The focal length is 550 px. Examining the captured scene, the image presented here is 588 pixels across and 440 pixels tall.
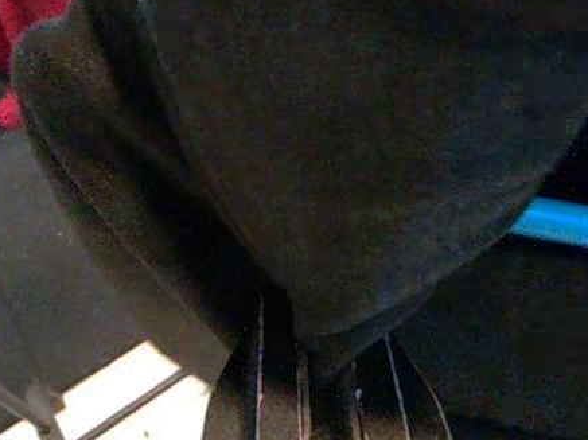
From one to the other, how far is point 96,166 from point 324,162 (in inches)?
1.81

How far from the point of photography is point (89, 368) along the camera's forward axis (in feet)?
2.661

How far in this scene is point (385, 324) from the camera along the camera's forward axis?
0.076 meters

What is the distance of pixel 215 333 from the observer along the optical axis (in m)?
0.097

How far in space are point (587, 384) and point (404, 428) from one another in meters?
0.050

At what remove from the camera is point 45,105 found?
9.7 cm

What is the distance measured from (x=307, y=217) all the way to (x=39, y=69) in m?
0.058

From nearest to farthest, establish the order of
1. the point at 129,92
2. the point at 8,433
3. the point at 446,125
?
the point at 446,125 < the point at 129,92 < the point at 8,433

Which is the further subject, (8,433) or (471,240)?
(8,433)

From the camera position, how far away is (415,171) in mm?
61

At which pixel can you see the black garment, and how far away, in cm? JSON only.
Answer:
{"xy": [346, 131], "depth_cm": 6.1}

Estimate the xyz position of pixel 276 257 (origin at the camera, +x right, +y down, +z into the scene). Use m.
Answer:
(-0.002, 0.005, 0.075)

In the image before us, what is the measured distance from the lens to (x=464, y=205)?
64mm

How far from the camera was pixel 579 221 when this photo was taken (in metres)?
0.104

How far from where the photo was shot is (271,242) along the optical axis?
0.243ft

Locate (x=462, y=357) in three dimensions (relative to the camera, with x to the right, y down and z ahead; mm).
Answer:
(30, 25, 100)

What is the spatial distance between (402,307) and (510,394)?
0.132 feet

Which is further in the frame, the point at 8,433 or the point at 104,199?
the point at 8,433
